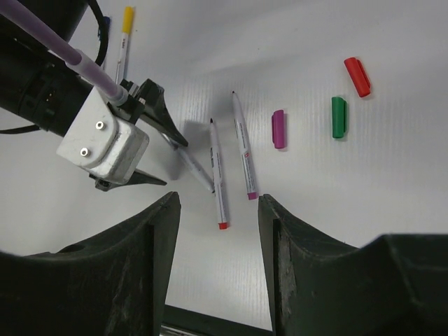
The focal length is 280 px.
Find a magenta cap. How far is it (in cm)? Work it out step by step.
Position in the image: (279, 129)
Endpoints: (278, 110), (278, 148)
Apparent size = 148 - 110 = 38 px
Physical size ≈ 4.2 cm
Distance from the camera = focal length * physical size / apparent size = 280 * 4.2 / 38 = 30.9 cm
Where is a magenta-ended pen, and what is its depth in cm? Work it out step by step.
Position in the image: (244, 150)
Endpoints: (234, 92), (254, 199)
Apparent size = sqrt((254 - 234)^2 + (199 - 92)^2) = 109 px
Physical size ≈ 13.0 cm
Distance from the camera = focal length * physical size / apparent size = 280 * 13.0 / 109 = 33.4 cm
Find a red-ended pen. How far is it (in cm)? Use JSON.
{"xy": [218, 176], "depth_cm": 32.8}
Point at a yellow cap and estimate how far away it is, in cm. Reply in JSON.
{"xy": [127, 19], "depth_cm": 41.4}
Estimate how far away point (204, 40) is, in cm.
36.1
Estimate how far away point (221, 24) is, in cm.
35.3
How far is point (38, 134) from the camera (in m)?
0.48
